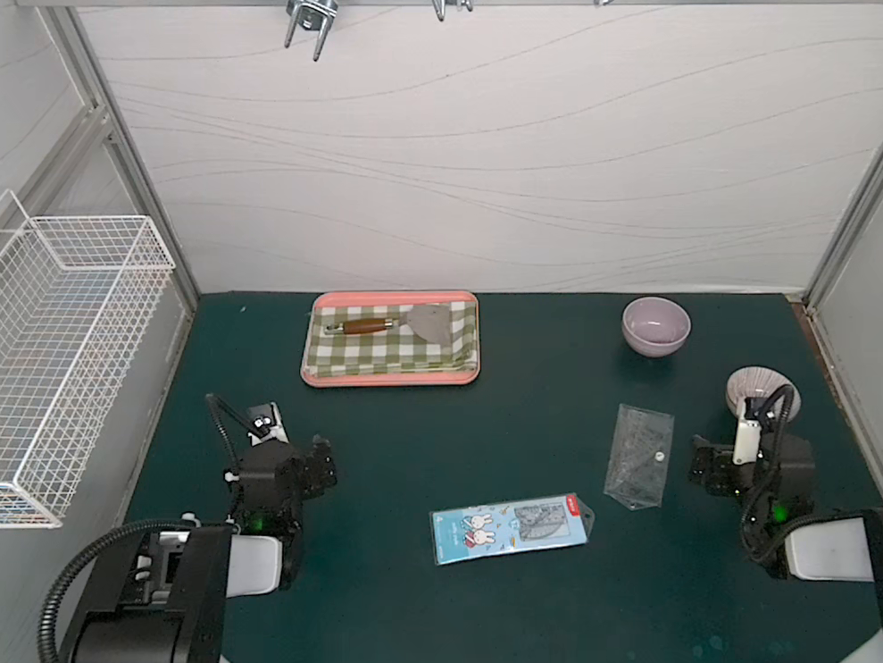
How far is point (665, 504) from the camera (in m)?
0.969
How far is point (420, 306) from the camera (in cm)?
119.9
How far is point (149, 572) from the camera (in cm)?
52.3
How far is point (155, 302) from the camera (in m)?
0.779
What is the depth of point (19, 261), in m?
0.753
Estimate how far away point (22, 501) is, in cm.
56.2
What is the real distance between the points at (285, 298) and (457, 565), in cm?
61.7
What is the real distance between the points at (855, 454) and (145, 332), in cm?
104.2
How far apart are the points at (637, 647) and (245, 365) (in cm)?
76.0
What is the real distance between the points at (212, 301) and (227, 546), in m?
0.805
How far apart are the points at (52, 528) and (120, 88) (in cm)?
65.9
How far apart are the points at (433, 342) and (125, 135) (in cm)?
57.1
